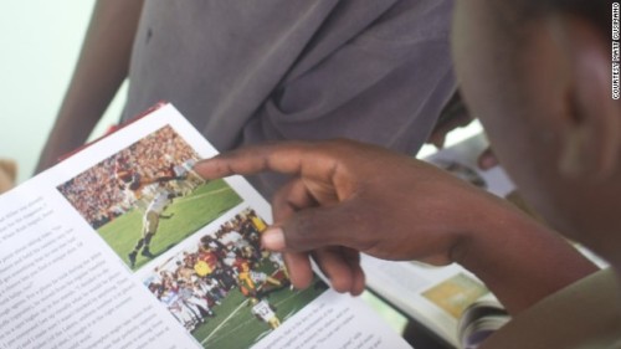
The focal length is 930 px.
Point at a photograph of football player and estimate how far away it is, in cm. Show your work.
Location: (148, 196)
Opposite edges: (72, 205), (231, 188)
Size in the image = sqrt((231 - 72)**2 + (205 - 188)**2) = 160 px
Physical size ~ 9.2 cm
Distance = focal length * physical size / size in the image = 930 * 9.2 / 160 = 53.5 cm
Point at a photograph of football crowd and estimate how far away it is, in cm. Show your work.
Location: (229, 286)
Opposite edges: (144, 281), (327, 288)
Size in the image = sqrt((327 - 144)**2 + (288 - 281)**2) = 183 px
Physical size ~ 10.3 cm
Distance = focal length * physical size / size in the image = 930 * 10.3 / 183 = 52.3 cm
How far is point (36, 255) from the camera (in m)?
0.50
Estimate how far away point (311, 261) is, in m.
0.55
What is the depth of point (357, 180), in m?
0.53
